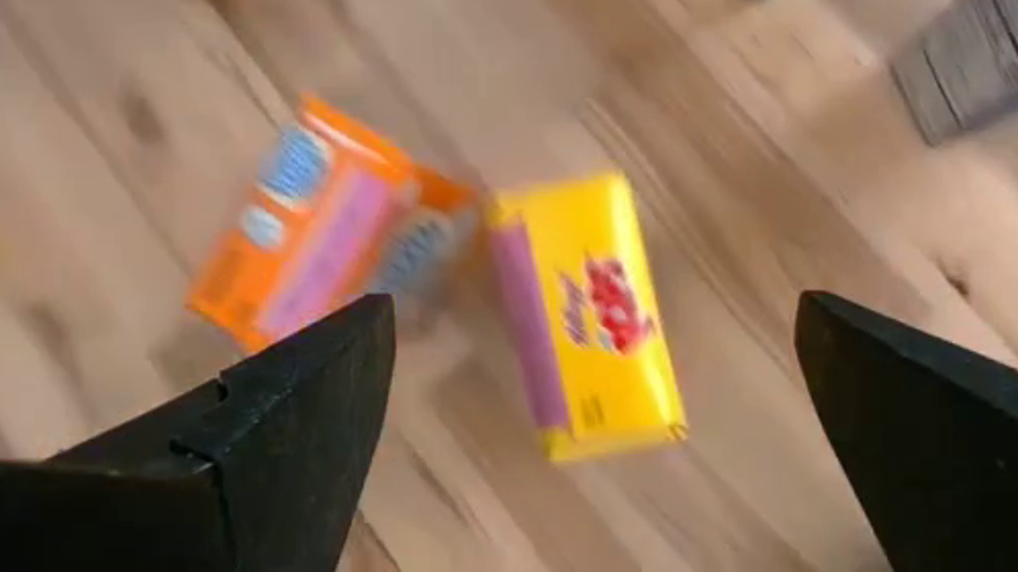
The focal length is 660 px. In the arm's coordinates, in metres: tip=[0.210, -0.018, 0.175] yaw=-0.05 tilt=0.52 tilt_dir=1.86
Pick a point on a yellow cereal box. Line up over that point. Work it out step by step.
Yellow cereal box: at (565, 231)
Spot straight below the gripper: (628, 307)
Error right in the picture ≈ -0.016 m
Error up in the picture ≈ 0.019 m
Picture right, in the arm's axes = (cos(yaw), sin(yaw)) = (cos(-0.05), sin(-0.05)) = (0.999, -0.050)
Picture up, in the arm's axes = (-sin(yaw), cos(yaw)) = (0.050, 0.999)
Move = error right × picture right + error up × picture up = -0.016 × (0.999, -0.050) + 0.019 × (0.050, 0.999) = (-0.015, 0.020) m
Target = tip + move = (0.210, -0.018) + (-0.015, 0.020) = (0.195, 0.002) m
Length of the move = √((-0.015)² + 0.020²) = 0.025 m
Already lined up (within 0.02 m)? 0.025 ≥ 0.02, so no
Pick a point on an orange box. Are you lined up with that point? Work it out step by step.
Orange box: at (293, 264)
Spot straight below the gripper: (628, 307)
Error right in the picture ≈ -0.094 m
Error up in the picture ≈ 0.011 m
Picture right, in the arm's axes = (cos(yaw), sin(yaw)) = (cos(-0.05), sin(-0.05)) = (0.999, -0.050)
Picture up, in the arm's axes = (-sin(yaw), cos(yaw)) = (0.050, 0.999)
Move = error right × picture right + error up × picture up = -0.094 × (0.999, -0.050) + 0.011 × (0.050, 0.999) = (-0.093, 0.016) m
Target = tip + move = (0.210, -0.018) + (-0.093, 0.016) = (0.117, -0.002) m
Length of the move = √((-0.093)² + 0.016²) = 0.094 m
Lined up (within 0.02 m)? 0.094 ≥ 0.02, so no
